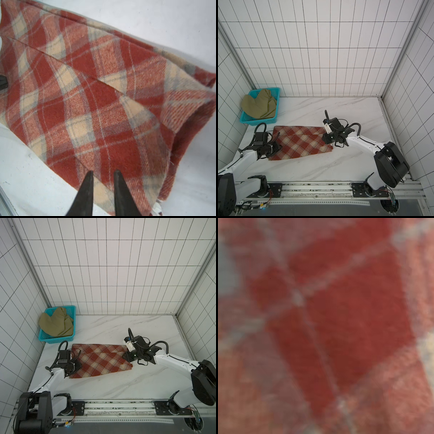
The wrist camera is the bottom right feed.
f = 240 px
Estimate the distance from the camera to the plaid cloth @ column 351, row 318.
8.7 cm.
Give me the depth of the surface at column 298, row 233.
7.8 cm.
Determine whether the surface at column 267, row 383 is positioned at a distance of less than 4.7 cm from the camera. (yes/no)
No.
Is the surface at column 419, row 278 less than 3.9 cm out from the lens? (yes/no)
No.
Measure how far the plaid cloth @ column 351, row 318 and the surface at column 267, row 383 are from each other.
3.5 cm.
How far does the surface at column 366, row 415 lie from the point of view of this shot?
9.4 cm.
distance from camera to the surface at column 429, row 237?
9.0 cm.
